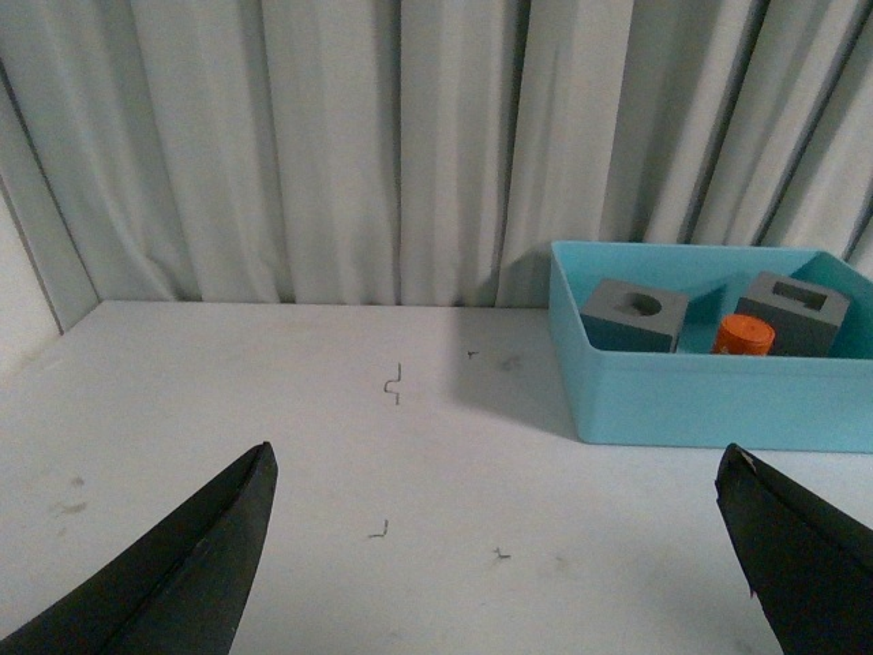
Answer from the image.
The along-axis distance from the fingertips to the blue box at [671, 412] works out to 28.4 cm.
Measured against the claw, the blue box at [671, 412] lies right.
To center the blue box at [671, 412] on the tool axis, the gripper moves 18.9 cm right and 21.3 cm down.
